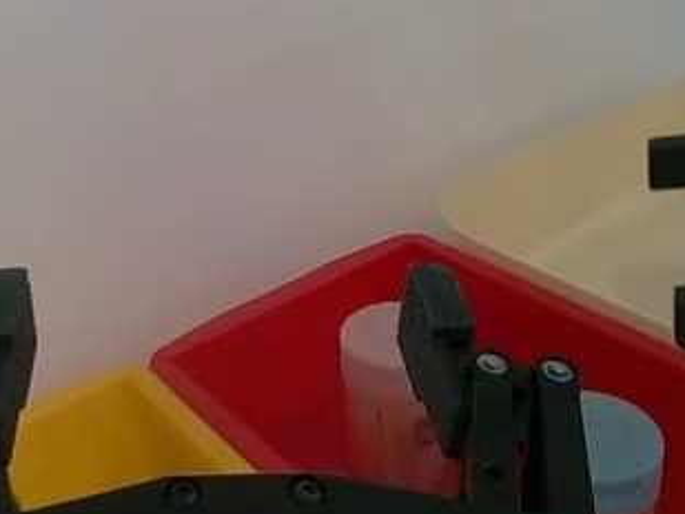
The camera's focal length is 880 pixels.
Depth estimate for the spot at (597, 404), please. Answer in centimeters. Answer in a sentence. The depth of the spot at (597, 404) is 34.1 centimeters.
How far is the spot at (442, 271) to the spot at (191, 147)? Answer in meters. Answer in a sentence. The actual distance between the spot at (442, 271) and the spot at (191, 147) is close to 0.308 meters.
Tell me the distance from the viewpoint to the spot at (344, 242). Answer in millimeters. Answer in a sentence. The distance from the camera to the spot at (344, 242) is 566 millimeters.
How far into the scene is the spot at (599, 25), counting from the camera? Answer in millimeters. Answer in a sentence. The spot at (599, 25) has a depth from the camera of 662 millimeters.
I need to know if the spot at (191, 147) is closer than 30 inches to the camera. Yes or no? yes
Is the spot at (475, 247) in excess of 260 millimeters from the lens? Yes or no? yes
